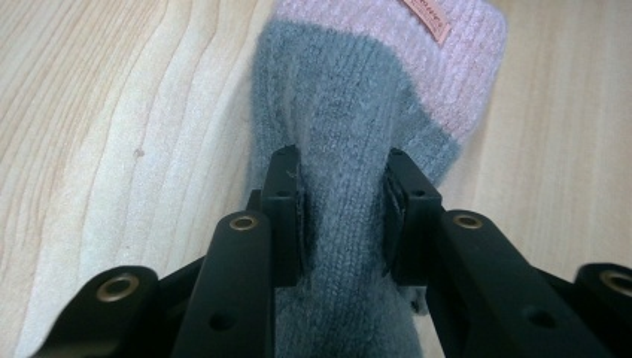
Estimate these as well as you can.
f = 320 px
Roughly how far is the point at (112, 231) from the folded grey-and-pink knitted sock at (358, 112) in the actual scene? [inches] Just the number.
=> 4.6
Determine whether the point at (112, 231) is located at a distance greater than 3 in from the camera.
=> yes
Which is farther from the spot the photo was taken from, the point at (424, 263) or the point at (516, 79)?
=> point at (516, 79)
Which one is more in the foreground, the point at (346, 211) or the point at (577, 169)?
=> point at (346, 211)
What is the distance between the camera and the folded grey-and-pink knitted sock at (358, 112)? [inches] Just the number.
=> 3.1
